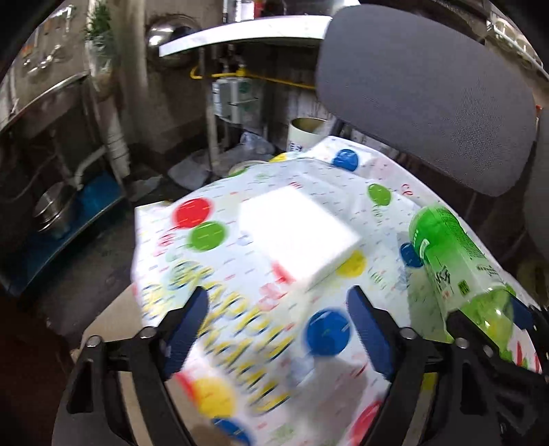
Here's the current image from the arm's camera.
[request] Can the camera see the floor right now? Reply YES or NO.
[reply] YES
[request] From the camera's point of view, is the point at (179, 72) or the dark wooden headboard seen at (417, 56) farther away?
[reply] Dark wooden headboard not found
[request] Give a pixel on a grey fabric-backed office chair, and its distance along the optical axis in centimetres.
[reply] (425, 93), 20.3 cm
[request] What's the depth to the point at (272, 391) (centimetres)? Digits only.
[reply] 12.2
